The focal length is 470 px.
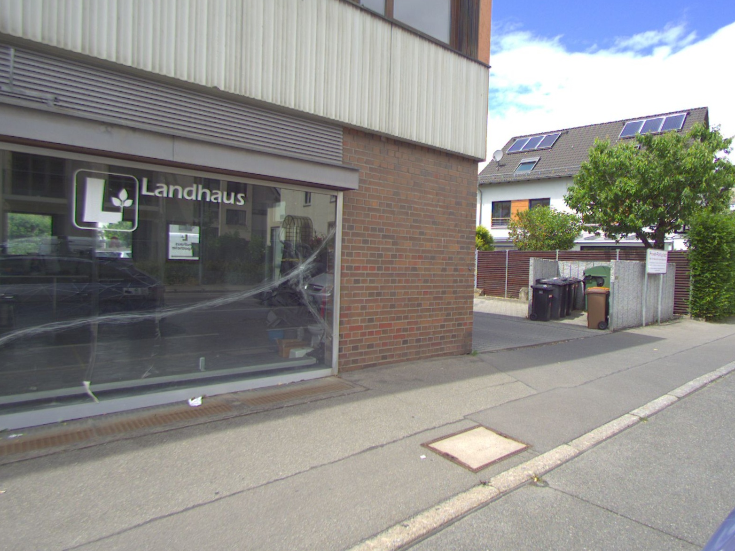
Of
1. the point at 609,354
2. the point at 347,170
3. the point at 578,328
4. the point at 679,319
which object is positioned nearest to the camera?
the point at 347,170

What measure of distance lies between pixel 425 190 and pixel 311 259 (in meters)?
2.12

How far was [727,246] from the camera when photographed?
12.5 m

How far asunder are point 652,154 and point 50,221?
18.7 m

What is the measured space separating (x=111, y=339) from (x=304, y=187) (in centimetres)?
424

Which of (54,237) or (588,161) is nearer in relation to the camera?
(54,237)

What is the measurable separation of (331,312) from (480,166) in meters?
3.39

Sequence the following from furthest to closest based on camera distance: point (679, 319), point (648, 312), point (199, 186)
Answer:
point (679, 319) > point (648, 312) > point (199, 186)

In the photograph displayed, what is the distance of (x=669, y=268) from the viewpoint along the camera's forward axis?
1213cm

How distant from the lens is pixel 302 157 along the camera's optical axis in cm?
506

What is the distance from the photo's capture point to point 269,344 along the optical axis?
725 centimetres

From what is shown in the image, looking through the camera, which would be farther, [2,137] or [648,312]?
[648,312]

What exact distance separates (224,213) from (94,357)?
10.1 m

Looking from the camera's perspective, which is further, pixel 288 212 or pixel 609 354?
pixel 288 212

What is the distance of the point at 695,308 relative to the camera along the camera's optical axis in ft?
42.5

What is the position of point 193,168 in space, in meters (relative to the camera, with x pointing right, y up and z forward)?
(-1.75, 1.04, 4.73)

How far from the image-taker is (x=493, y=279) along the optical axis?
61.8ft

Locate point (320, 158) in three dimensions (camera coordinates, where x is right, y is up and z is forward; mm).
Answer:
(-564, 1355, 5589)

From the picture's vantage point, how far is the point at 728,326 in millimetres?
11717

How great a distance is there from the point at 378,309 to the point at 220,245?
10.9 metres

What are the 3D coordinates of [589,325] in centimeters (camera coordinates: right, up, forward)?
(526, -114, 1094)

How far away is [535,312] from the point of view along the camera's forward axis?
12.1 m

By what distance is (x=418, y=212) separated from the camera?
21.6 ft
